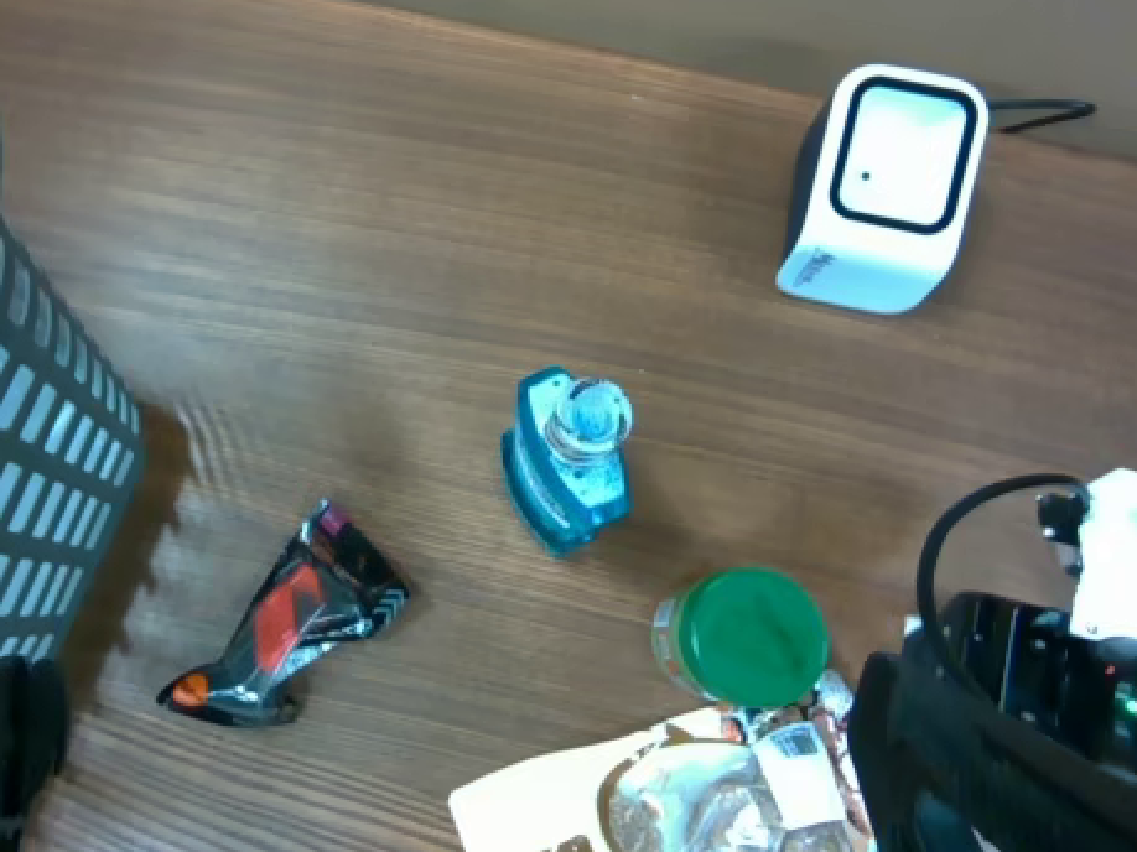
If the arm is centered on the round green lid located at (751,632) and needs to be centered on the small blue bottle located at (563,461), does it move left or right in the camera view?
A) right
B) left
B
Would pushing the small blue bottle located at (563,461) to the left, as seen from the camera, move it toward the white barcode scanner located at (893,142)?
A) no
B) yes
A
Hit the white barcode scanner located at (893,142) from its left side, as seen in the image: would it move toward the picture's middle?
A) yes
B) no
B
